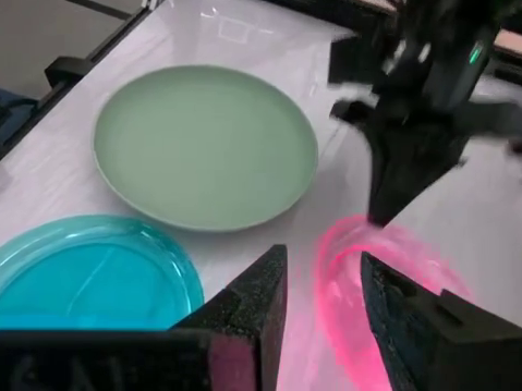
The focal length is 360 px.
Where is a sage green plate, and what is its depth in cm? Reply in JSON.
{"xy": [207, 144], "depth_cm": 33.7}
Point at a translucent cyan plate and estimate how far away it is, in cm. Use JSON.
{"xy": [93, 272], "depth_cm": 25.2}
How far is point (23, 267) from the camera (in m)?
0.241
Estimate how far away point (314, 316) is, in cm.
26.8
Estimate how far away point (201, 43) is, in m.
0.436
